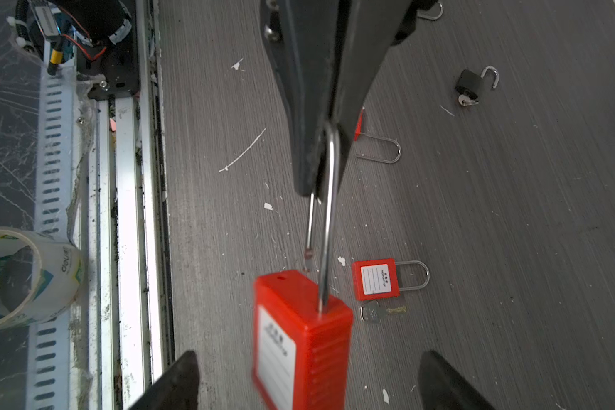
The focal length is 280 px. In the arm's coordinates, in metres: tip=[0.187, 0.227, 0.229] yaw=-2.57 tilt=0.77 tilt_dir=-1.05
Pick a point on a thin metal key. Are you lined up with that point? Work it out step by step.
Thin metal key: pixel (372, 312)
Where the gripper would land if lowered vertically: (309, 364)
Error right in the image ≈ 0.083 m
Error up in the image ≈ 0.005 m
Image right, in the arm's axes = (cos(yaw), sin(yaw)) = (cos(-2.57), sin(-2.57)) = (-0.841, -0.541)
Image up, in the arm's axes = (-sin(yaw), cos(yaw)) = (0.541, -0.841)
Move = error right × image right + error up × image up = 0.083 × (-0.841, -0.541) + 0.005 × (0.541, -0.841) = (-0.067, -0.049) m
New position = tip + move = (0.187, 0.227) + (-0.067, -0.049) = (0.120, 0.178) m
Length of the move = √((-0.067)² + (-0.049)²) = 0.083 m
Lined up (within 0.02 m)? 0.083 ≥ 0.02, so no
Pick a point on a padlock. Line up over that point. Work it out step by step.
Padlock: pixel (303, 320)
Where the gripper would land if lowered vertically: (309, 364)
Error right in the image ≈ -0.002 m
Error up in the image ≈ 0.013 m
Image right, in the arm's axes = (cos(yaw), sin(yaw)) = (cos(-2.57), sin(-2.57)) = (-0.841, -0.541)
Image up, in the arm's axes = (-sin(yaw), cos(yaw)) = (0.541, -0.841)
Move = error right × image right + error up × image up = -0.002 × (-0.841, -0.541) + 0.013 × (0.541, -0.841) = (0.009, -0.010) m
New position = tip + move = (0.187, 0.227) + (0.009, -0.010) = (0.196, 0.217) m
Length of the move = √(0.009² + (-0.010)²) = 0.013 m
Already lined up (within 0.02 m)? 0.013 < 0.02, so yes
